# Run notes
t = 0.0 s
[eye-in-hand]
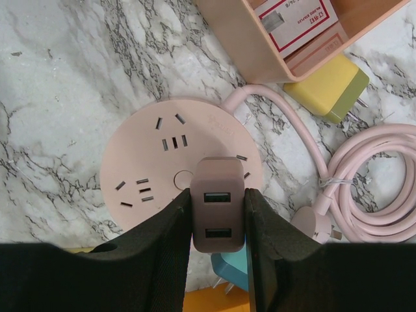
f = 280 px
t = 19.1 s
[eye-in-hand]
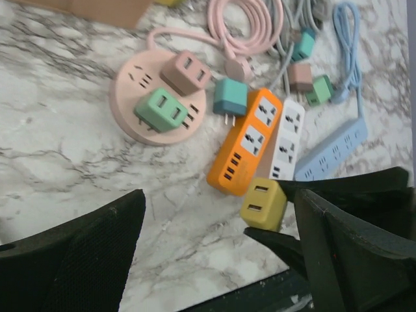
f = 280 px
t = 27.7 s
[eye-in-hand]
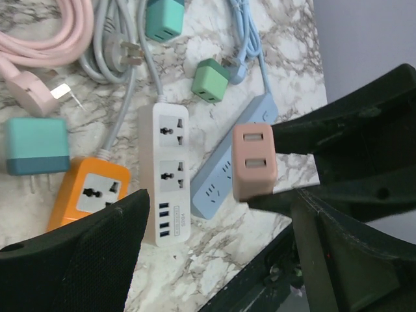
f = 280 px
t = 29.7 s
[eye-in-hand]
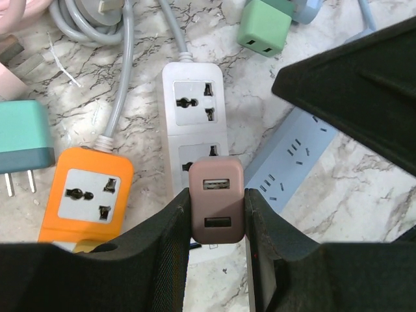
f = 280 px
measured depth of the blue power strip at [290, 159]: 253 mm.
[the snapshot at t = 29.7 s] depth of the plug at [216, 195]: 132 mm.
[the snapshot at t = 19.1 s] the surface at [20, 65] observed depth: 288 mm.
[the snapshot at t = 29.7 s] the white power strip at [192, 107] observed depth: 221 mm.
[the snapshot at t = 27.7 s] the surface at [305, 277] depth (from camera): 118 mm.
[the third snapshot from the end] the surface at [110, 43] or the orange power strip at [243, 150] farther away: The orange power strip at [243, 150].
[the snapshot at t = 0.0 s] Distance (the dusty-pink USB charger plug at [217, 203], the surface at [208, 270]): 135 mm.
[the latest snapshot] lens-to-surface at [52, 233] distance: 193 mm.
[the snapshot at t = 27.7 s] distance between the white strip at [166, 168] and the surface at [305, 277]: 218 mm.
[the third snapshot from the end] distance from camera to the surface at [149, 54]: 320 mm.
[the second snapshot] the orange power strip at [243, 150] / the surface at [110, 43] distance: 206 mm.
